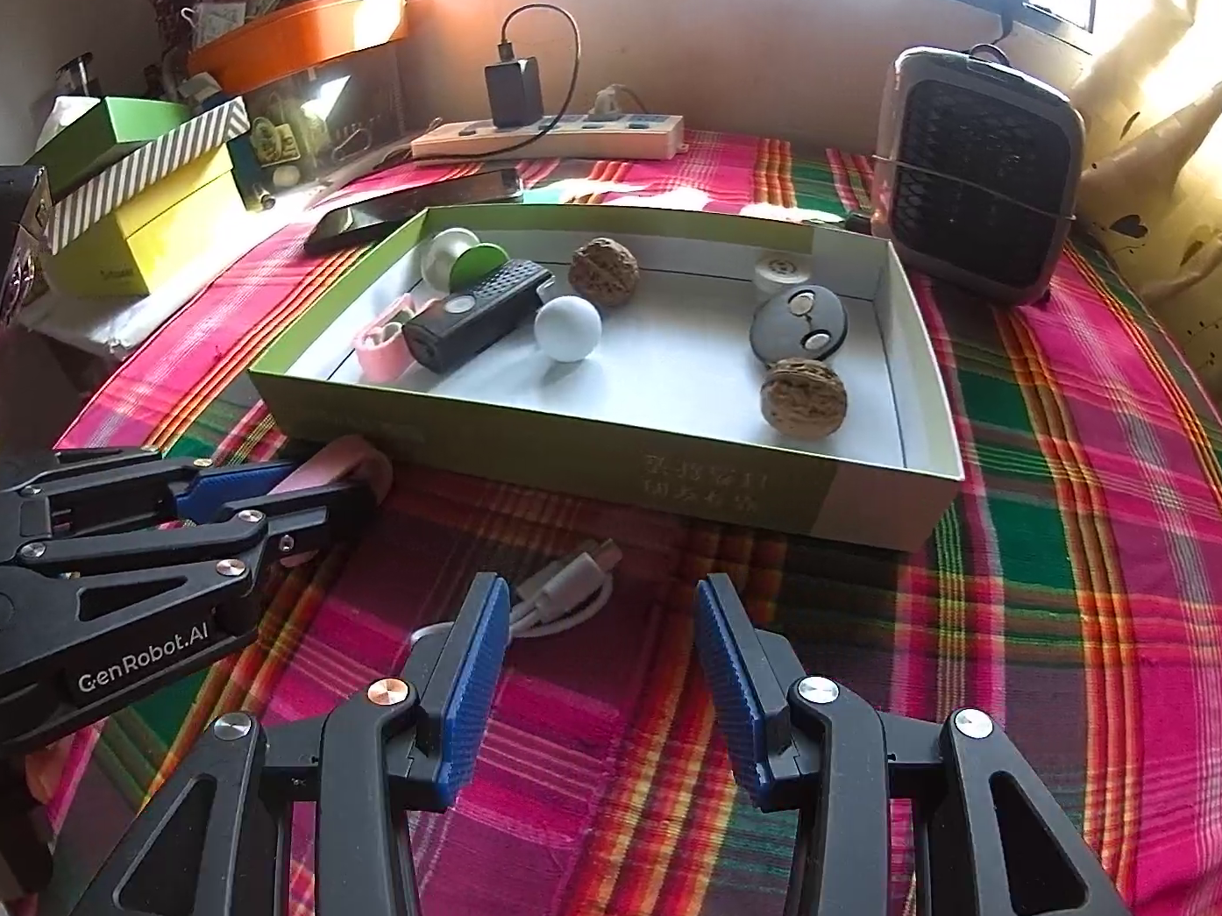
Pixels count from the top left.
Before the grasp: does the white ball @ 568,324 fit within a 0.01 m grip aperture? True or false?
false

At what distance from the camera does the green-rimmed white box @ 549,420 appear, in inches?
Approximately 5.7 in.

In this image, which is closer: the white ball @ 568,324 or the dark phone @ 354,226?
That's the white ball.

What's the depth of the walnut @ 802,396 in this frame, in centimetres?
Somewhere near 16.5 cm.

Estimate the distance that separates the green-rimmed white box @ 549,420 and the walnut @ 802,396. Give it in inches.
I'd say 3.2 in.

